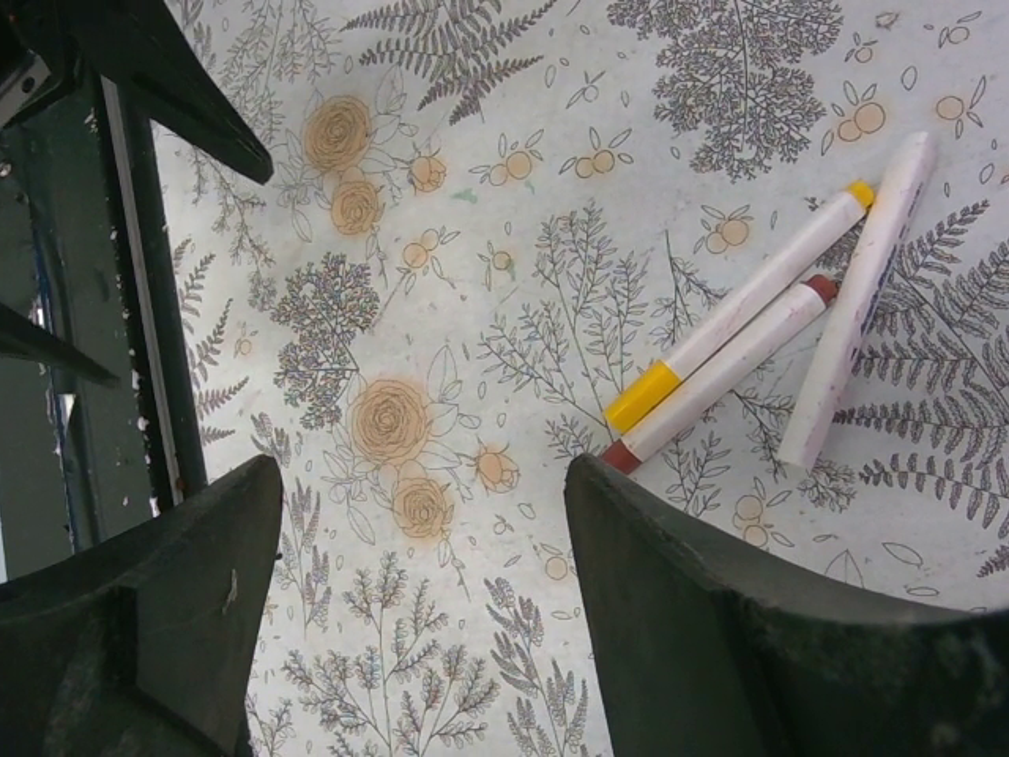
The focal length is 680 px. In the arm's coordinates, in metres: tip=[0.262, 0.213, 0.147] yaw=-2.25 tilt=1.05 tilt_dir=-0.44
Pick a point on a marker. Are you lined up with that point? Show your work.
Marker: pixel (844, 208)
Going straight down, the gripper lands at: (564, 470)
Gap right in the picture ~ 0.105 m
Gap up in the picture ~ 0.091 m
Picture right, in the arm's axes = (cos(yaw), sin(yaw)) = (cos(-2.25), sin(-2.25)) = (-0.628, -0.778)
Picture up, in the arm's axes = (-sin(yaw), cos(yaw)) = (0.778, -0.628)
Move = gap right * picture right + gap up * picture up = 0.105 * (-0.628, -0.778) + 0.091 * (0.778, -0.628) = (0.005, -0.139) m
New position = tip + move = (0.262, 0.213) + (0.005, -0.139) = (0.267, 0.074) m
Length of the move = sqrt(0.005**2 + (-0.139)**2) = 0.139 m
Lined up (within 0.02 m)? 0.139 >= 0.02, so no
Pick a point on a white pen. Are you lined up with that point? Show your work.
White pen: pixel (908, 172)
Going straight down, the gripper lands at: (564, 470)
Gap right in the picture ~ 0.125 m
Gap up in the picture ~ 0.101 m
Picture right, in the arm's axes = (cos(yaw), sin(yaw)) = (cos(-2.25), sin(-2.25)) = (-0.628, -0.778)
Picture up, in the arm's axes = (-sin(yaw), cos(yaw)) = (0.778, -0.628)
Move = gap right * picture right + gap up * picture up = 0.125 * (-0.628, -0.778) + 0.101 * (0.778, -0.628) = (0.000, -0.161) m
New position = tip + move = (0.262, 0.213) + (0.000, -0.161) = (0.262, 0.052) m
Length of the move = sqrt(0.000**2 + (-0.161)**2) = 0.161 m
Lined up (within 0.02 m)? 0.161 >= 0.02, so no
